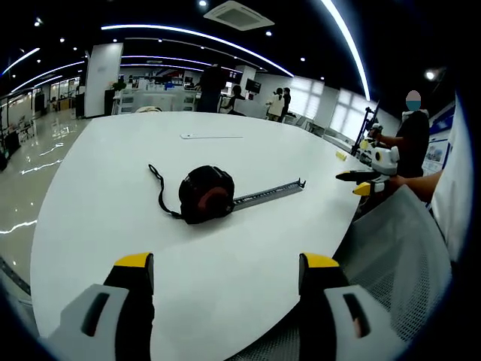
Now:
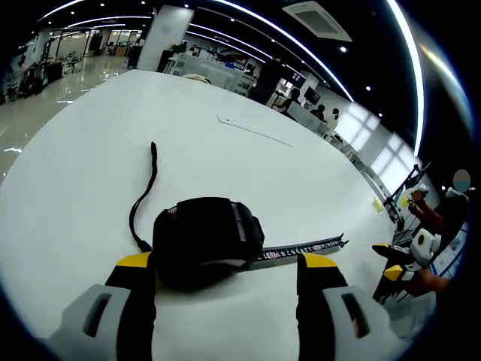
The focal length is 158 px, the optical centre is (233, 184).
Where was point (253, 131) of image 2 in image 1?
[210, 137]
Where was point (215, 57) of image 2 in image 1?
[153, 81]
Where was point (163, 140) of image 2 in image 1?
[154, 162]
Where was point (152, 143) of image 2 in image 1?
[149, 165]
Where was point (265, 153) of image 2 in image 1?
[224, 148]
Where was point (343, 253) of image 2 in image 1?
[307, 192]
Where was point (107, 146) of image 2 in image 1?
[118, 176]
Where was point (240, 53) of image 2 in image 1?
[174, 70]
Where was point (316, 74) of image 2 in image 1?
[251, 64]
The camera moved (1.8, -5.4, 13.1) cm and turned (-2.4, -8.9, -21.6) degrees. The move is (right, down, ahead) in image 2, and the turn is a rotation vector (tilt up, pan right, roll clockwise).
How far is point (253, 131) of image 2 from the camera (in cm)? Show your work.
Same point in image 1: (210, 137)
Lens distortion: small
Without the rotation = (210, 137) rotated by (2.4, 8.9, 21.6) degrees = (254, 129)
Parallax in y = 129 - 131 = -2 px, too small to triangulate
Depth ≈ 48.2 cm
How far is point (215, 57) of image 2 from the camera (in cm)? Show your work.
Same point in image 1: (153, 81)
Lens distortion: too large to triangulate
Depth ≈ 405.5 cm
